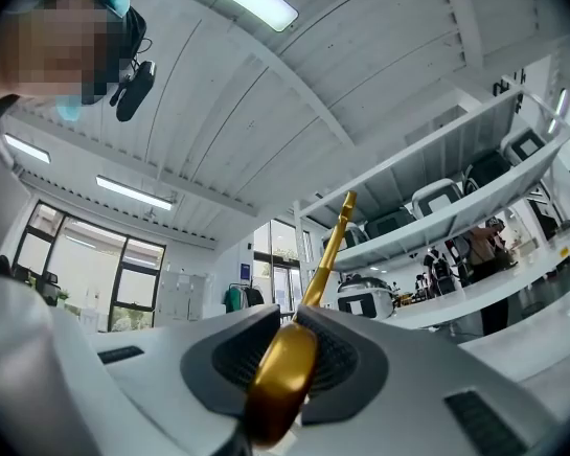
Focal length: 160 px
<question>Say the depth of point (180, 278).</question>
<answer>Maybe 260 cm.</answer>
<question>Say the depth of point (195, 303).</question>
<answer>Maybe 258 cm.</answer>
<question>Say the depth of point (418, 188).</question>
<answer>Maybe 100 cm.</answer>
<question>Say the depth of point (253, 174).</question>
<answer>Maybe 202 cm.</answer>
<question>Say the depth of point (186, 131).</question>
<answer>Maybe 137 cm.</answer>
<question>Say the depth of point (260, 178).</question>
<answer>Maybe 210 cm.</answer>
